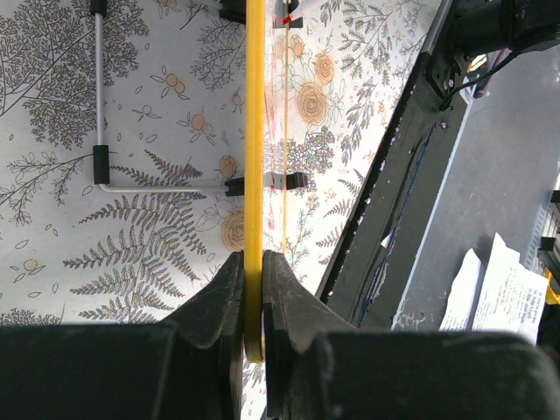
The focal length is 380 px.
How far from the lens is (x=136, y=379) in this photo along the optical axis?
1.20 inches

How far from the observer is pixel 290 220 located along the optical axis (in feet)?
1.195

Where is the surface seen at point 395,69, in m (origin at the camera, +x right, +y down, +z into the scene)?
(0.139, -0.169, 0.458)

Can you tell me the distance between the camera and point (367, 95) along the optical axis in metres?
0.428

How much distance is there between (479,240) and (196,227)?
1.610 feet

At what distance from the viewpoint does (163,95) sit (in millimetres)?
281

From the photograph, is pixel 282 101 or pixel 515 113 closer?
pixel 282 101

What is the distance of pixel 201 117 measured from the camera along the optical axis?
0.990ft

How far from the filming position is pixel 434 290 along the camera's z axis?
528 millimetres

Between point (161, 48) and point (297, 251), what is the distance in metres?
0.215

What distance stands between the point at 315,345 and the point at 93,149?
260 millimetres

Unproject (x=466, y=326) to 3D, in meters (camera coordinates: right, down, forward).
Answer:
(0.280, 0.176, 0.570)

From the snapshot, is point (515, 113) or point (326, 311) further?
point (515, 113)

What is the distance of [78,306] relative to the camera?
0.249 meters

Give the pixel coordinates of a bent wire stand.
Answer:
[100,105]

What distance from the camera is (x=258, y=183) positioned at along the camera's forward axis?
11.1cm

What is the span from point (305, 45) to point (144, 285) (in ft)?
0.873

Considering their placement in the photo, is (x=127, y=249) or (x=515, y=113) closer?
(x=127, y=249)
